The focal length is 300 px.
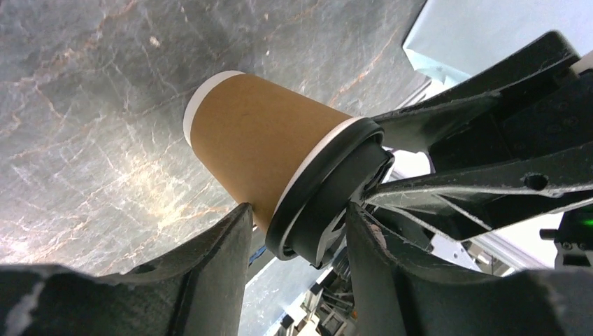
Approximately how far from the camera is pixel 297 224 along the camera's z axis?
13.4 centimetres

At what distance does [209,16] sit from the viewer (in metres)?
0.16

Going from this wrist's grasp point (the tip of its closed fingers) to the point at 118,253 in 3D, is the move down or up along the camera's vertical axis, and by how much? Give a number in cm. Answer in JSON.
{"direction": "down", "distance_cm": 3.7}

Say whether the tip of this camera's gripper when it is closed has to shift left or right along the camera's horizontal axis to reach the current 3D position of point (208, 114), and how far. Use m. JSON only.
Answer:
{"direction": "left", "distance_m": 0.049}

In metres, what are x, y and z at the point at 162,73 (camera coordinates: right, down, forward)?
(-0.071, -0.049, 0.154)

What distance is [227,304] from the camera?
3.77 inches

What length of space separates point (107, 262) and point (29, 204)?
0.07 meters

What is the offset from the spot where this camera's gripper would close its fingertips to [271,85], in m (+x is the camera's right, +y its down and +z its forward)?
(-0.015, -0.065, 0.018)

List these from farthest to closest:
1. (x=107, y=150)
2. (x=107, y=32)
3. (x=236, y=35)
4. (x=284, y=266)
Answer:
(x=284, y=266) > (x=236, y=35) > (x=107, y=150) > (x=107, y=32)

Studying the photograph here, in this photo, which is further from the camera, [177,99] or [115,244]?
[115,244]

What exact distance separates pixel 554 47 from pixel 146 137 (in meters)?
0.23

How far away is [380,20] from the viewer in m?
0.30

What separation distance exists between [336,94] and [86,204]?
0.24 m

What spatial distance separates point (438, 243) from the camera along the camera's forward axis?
1.208 feet

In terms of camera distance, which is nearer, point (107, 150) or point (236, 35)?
point (107, 150)

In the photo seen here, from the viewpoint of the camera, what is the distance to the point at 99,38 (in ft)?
0.41

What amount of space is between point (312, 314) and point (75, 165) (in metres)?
0.89

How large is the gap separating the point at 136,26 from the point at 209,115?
2.04 inches

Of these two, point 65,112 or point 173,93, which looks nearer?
point 65,112

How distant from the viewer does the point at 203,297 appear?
72 millimetres

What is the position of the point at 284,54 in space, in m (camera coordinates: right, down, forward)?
(-0.012, -0.083, 0.218)

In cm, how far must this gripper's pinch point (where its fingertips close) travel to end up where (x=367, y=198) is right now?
3.9

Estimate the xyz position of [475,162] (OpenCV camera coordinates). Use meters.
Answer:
(0.111, -0.004, 0.190)

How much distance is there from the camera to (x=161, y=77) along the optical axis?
15.5 centimetres

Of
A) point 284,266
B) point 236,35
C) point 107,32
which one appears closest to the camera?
point 107,32

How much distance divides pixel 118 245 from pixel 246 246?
0.392 ft

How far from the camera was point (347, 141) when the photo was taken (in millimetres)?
131
